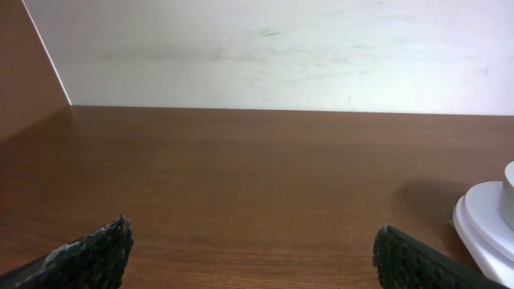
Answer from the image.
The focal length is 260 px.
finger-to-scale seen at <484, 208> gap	31 cm
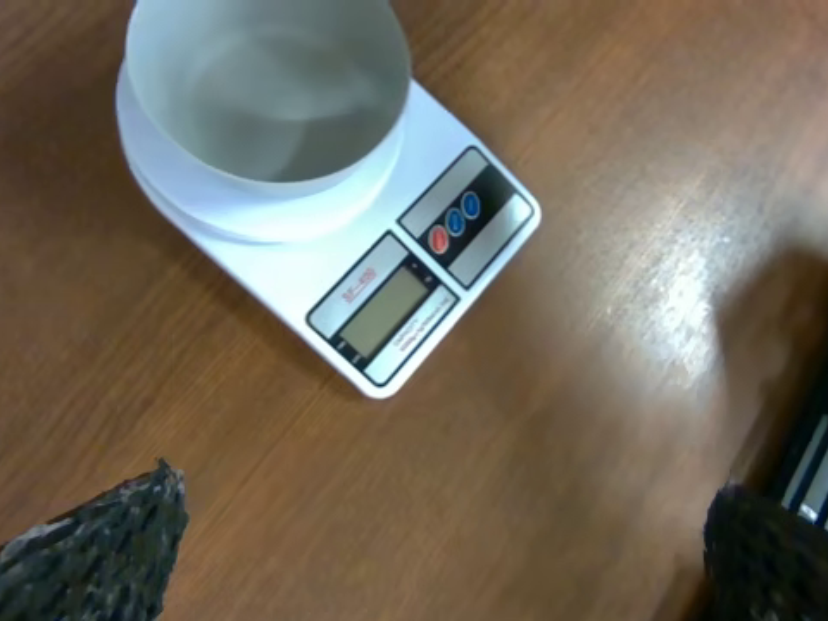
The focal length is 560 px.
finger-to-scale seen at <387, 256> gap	22 cm
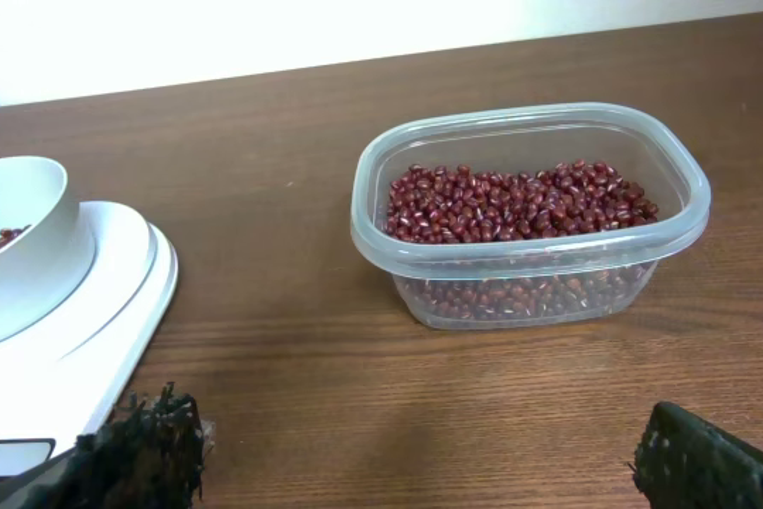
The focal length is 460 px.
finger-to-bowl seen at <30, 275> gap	22 cm
